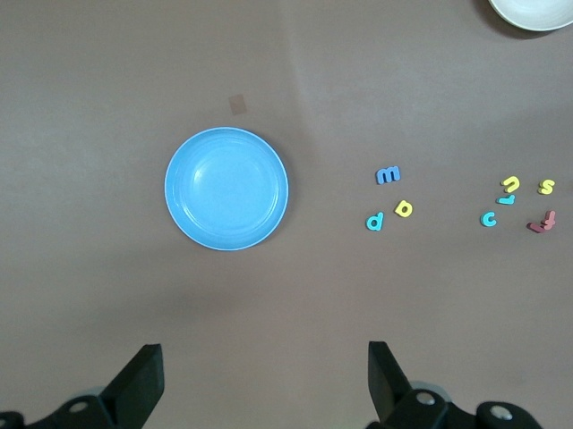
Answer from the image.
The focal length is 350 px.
Any idea how wide the blue plate located at 226,178 is?
=> About 19.7 centimetres.
